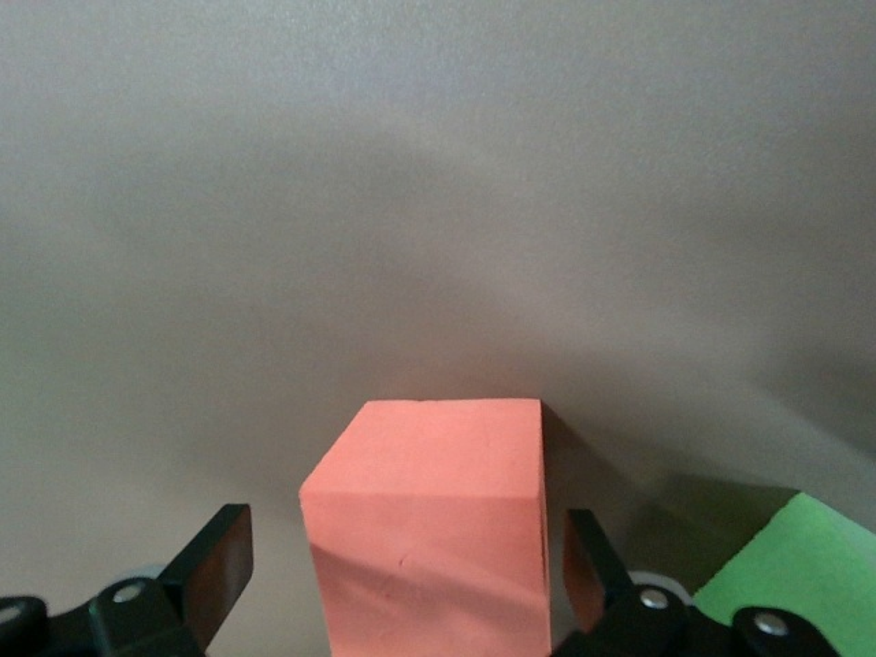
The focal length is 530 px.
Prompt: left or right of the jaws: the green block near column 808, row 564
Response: The answer is right.

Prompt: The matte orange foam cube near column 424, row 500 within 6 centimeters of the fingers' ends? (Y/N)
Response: Y

